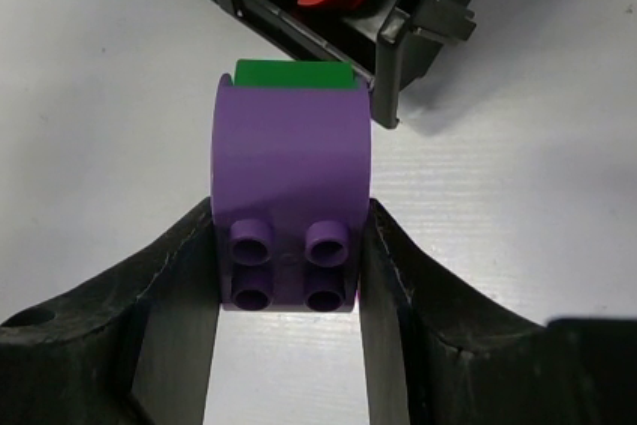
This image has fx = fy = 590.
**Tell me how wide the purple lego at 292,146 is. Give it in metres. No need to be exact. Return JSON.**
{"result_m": 0.03}

